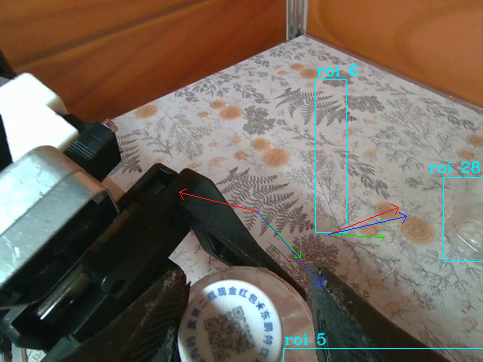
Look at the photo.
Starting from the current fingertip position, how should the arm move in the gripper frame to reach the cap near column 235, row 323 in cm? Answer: Left by 0.4 cm / down by 0.1 cm / back by 1.5 cm
